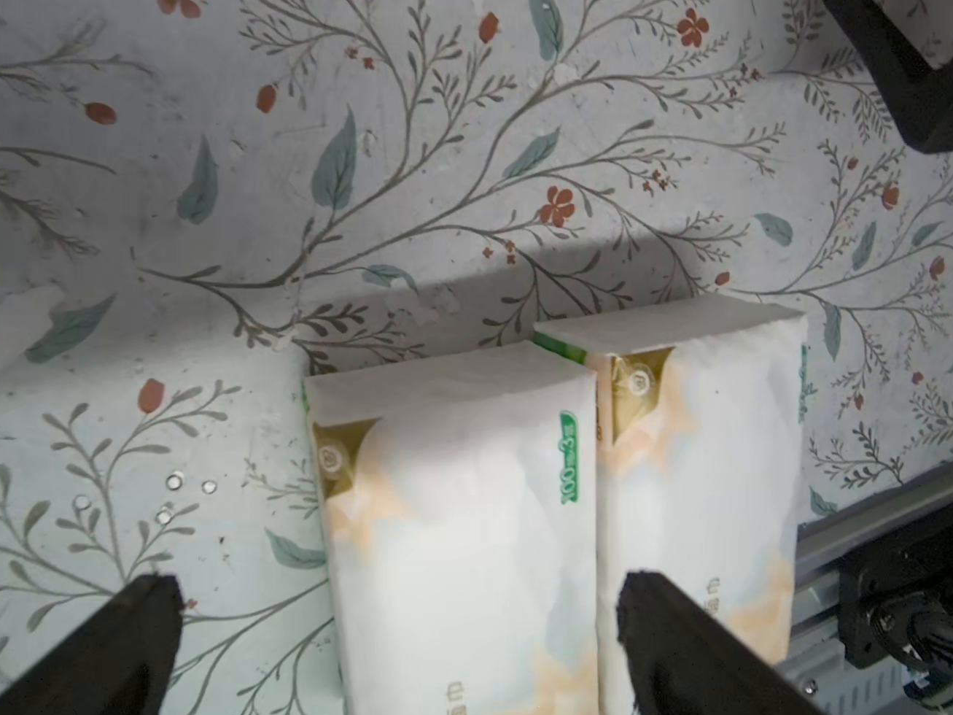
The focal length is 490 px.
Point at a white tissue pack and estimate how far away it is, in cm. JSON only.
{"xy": [453, 443], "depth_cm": 13.7}
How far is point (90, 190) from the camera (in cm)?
15.1
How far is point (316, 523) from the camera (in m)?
0.19
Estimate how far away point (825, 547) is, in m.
0.27
